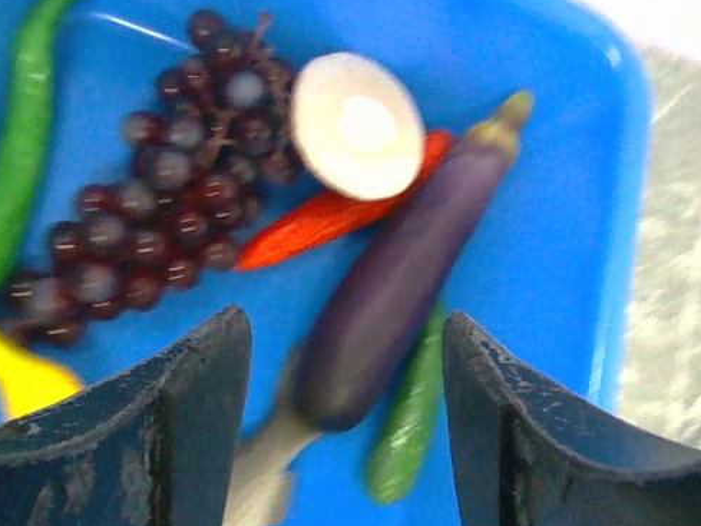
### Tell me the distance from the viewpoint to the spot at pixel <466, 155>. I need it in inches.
12.8in from the camera.

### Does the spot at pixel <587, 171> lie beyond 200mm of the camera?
Yes

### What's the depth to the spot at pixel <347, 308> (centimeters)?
That's 31.4cm.

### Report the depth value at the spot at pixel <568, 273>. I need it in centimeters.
Roughly 28.5cm.

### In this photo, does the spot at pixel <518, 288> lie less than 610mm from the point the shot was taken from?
Yes

